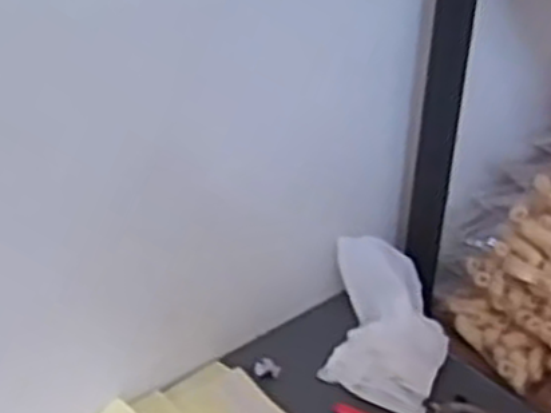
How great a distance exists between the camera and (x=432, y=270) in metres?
0.80

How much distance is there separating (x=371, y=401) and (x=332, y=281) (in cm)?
10.9

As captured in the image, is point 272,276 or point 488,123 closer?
point 272,276

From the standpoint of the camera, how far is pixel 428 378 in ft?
2.35

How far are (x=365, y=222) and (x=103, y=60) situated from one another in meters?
0.23

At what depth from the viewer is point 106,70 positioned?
77.4 cm

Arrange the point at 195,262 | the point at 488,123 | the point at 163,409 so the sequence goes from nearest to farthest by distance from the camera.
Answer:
the point at 163,409, the point at 195,262, the point at 488,123

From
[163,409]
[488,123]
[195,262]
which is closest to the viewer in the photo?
[163,409]

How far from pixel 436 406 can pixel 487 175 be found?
0.26 metres

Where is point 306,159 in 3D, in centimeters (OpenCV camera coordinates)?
(2.4, -3.5, 77.1)

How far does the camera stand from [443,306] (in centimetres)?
81.2

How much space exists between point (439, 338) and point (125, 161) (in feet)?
0.90

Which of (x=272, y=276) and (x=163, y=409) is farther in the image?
(x=272, y=276)

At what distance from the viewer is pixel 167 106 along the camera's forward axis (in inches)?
30.87

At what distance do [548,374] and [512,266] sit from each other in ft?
0.29

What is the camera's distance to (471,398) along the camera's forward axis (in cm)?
71.7

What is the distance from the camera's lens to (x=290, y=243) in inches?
30.95

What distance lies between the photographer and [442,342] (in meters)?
0.75

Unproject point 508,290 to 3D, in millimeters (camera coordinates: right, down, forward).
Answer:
(182, 66, 787)

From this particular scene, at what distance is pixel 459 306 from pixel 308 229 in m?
0.14

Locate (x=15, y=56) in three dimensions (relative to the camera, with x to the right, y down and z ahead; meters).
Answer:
(-0.194, -0.111, 0.772)

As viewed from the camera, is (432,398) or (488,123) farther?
(488,123)

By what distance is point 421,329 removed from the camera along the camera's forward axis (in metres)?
0.75
